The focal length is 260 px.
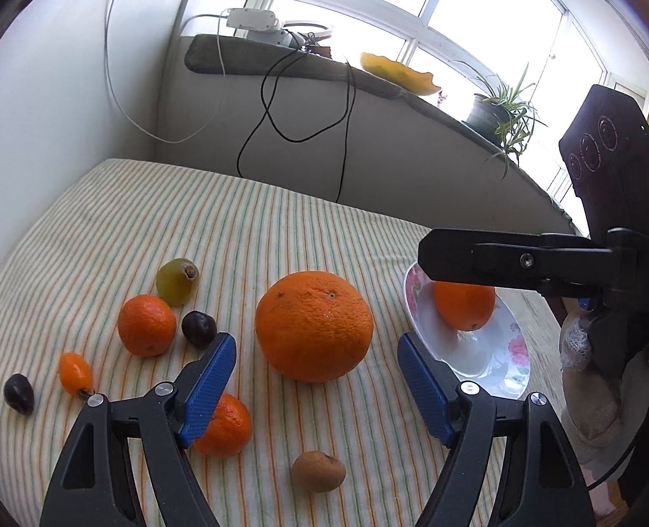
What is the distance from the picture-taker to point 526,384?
176 millimetres

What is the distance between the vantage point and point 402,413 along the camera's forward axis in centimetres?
16.2

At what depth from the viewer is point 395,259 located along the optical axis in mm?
305

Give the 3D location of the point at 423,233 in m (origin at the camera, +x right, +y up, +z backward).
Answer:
(0.154, 0.048, -0.386)

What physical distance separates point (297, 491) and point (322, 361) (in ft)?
0.267

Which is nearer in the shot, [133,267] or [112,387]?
[112,387]

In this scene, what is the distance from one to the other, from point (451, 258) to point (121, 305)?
202 mm

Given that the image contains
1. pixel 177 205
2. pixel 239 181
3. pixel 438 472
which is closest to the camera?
pixel 438 472

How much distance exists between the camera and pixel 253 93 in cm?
39.7

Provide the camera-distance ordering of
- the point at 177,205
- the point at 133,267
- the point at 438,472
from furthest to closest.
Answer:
the point at 177,205, the point at 133,267, the point at 438,472

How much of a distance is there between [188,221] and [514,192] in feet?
2.637

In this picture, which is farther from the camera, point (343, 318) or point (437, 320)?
point (437, 320)

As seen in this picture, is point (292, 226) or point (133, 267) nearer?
point (133, 267)

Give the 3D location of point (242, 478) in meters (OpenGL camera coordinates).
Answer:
(-0.044, -0.117, -0.100)

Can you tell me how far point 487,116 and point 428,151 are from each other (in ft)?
0.730

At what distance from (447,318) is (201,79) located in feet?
1.788

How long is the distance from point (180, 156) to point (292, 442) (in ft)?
1.787

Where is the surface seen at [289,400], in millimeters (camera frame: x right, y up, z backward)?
(-21, -86, -146)

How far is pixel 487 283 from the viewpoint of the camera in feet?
0.248

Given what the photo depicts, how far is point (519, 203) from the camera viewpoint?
62.4 centimetres

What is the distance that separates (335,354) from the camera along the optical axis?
5.28 inches

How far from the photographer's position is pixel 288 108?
0.425 metres

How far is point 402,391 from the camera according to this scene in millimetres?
176
